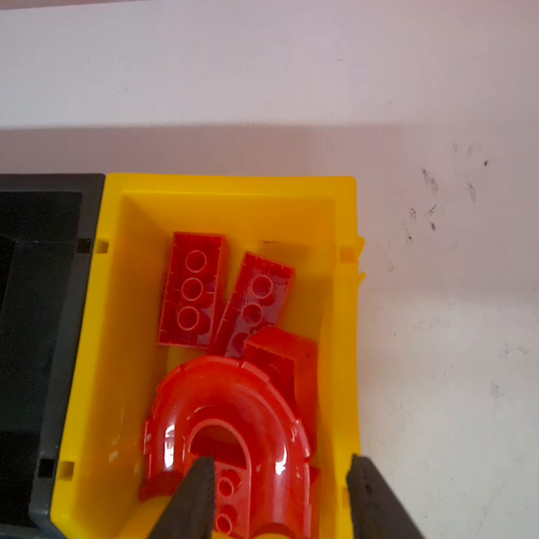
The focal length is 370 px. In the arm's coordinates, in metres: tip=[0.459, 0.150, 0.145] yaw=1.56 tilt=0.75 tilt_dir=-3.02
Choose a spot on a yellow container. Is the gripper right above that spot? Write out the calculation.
Yellow container: pixel (288, 221)
Where the gripper would land: (293, 435)
Error right in the image ≈ -0.001 m
Error up in the image ≈ 0.097 m
Image right, in the arm's axes = (cos(yaw), sin(yaw)) = (cos(1.56), sin(1.56)) = (0.011, 1.000)
Image up, in the arm's axes = (-sin(yaw), cos(yaw)) = (-1.000, 0.011)
Move = error right × image right + error up × image up = -0.001 × (0.011, 1.000) + 0.097 × (-1.000, 0.011) = (-0.097, 0.000) m
Goal = tip + move = (0.459, 0.150) + (-0.097, 0.000) = (0.362, 0.150) m
Length of the move = √((-0.097)² + 0.000²) = 0.097 m
Lined up (within 0.02 m)? 0.097 ≥ 0.02, so no
